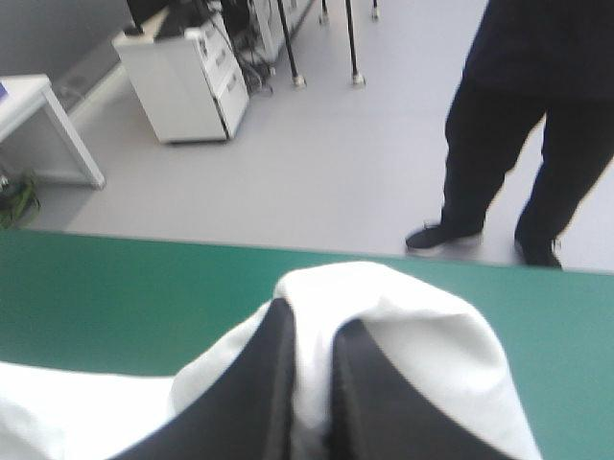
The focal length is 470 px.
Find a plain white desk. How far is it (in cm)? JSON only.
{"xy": [39, 106], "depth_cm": 199.4}
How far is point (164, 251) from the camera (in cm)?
81.3
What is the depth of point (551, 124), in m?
1.146
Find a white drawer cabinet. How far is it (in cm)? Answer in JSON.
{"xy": [187, 80], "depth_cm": 224.5}
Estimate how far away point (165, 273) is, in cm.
77.4
